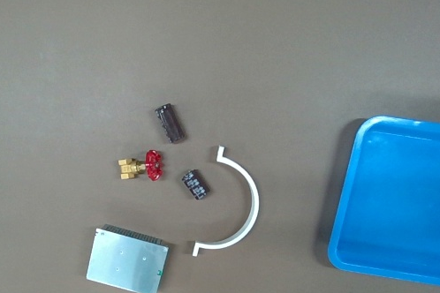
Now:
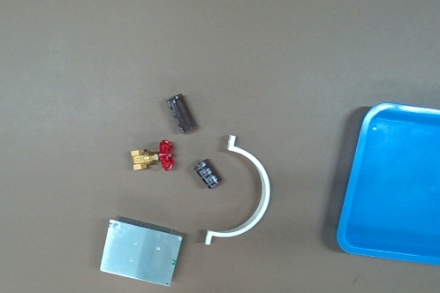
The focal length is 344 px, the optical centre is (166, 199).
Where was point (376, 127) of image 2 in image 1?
[371, 140]
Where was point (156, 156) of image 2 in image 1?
[143, 166]
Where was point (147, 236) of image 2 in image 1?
[133, 245]
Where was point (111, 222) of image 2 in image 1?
[98, 231]
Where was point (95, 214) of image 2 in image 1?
[83, 222]
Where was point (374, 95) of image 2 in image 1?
[370, 107]
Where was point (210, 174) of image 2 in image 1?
[198, 185]
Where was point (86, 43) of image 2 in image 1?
[75, 52]
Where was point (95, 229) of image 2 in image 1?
[83, 237]
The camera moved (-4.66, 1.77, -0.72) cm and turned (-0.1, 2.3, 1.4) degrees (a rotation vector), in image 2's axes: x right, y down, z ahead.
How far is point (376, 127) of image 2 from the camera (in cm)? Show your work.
Match in image 1: (371, 140)
Lens distortion: small
Corrected for the turn = (371, 140) rotated by (0.1, -2.3, -1.4) degrees = (351, 136)
Disparity in x = 351 - 376 = -25 px
Pixels from centre = 351 - 166 = 185 px
Depth = (focal length × move right - pixels from centre × move ahead) / disparity = (344 × (-4.66) - 185 × (-0.72)) / (-25) = (-1603.04 - (-133.2)) / (-25) = -1469.84 / (-25) = 58.8 cm
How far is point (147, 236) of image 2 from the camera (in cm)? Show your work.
Match in image 1: (133, 245)
Lens distortion: small
Corrected for the turn = (133, 245) rotated by (0.1, -2.3, -1.4) degrees = (120, 246)
Disparity in x = 120 - 147 = -27 px
Pixels from centre = 120 - 166 = -46 px
Depth = (focal length × move right - pixels from centre × move ahead) / disparity = (344 × (-4.66) - (-46) × (-0.72)) / (-27) = (-1603.04 - 33.12) / (-27) = -1636.16 / (-27) = 60.6 cm
